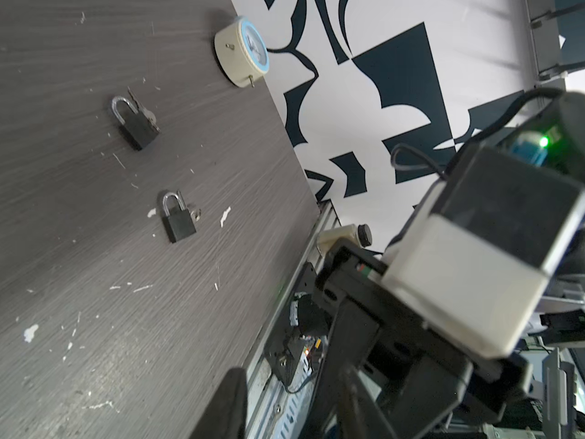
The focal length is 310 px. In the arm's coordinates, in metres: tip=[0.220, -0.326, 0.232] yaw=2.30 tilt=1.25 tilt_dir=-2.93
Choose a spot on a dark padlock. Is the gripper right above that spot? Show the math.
Dark padlock: at (138, 125)
Spot straight below the gripper: (2, 393)
Error right in the image ≈ 0.028 m
Error up in the image ≈ 0.227 m
Image right, in the arm's axes = (cos(yaw), sin(yaw)) = (cos(2.30), sin(2.30)) = (-0.666, 0.746)
Image up, in the arm's axes = (-sin(yaw), cos(yaw)) = (-0.746, -0.666)
Move = error right * image right + error up * image up = 0.028 * (-0.666, 0.746) + 0.227 * (-0.746, -0.666) = (-0.188, -0.130) m
Goal = tip + move = (0.220, -0.326) + (-0.188, -0.130) = (0.032, -0.456) m
Length of the move = sqrt((-0.188)^2 + (-0.130)^2) = 0.229 m
Lined up (within 0.02 m)? 0.229 >= 0.02, so no
